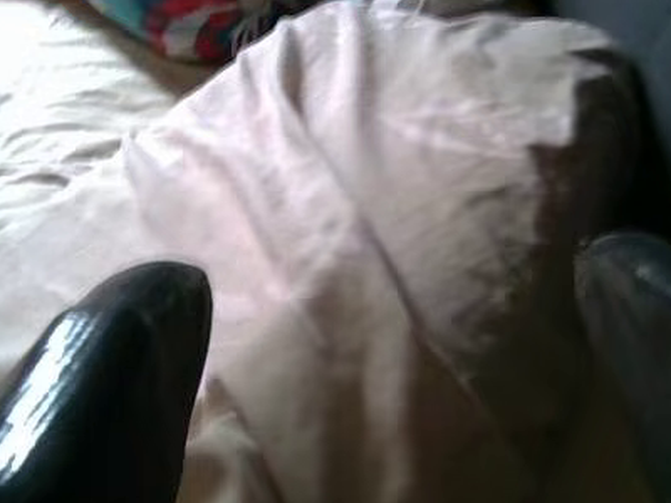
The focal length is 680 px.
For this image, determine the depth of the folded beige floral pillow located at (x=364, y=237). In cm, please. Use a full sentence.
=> The z-distance from the camera to the folded beige floral pillow located at (x=364, y=237) is 32.9 cm.
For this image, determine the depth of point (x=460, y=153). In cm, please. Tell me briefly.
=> The z-distance from the camera to point (x=460, y=153) is 43.7 cm.
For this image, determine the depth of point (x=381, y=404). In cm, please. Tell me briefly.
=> The z-distance from the camera to point (x=381, y=404) is 26.9 cm.
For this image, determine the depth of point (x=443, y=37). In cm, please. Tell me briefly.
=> The z-distance from the camera to point (x=443, y=37) is 57.7 cm.
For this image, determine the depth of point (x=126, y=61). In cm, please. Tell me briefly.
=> The z-distance from the camera to point (x=126, y=61) is 86.0 cm.
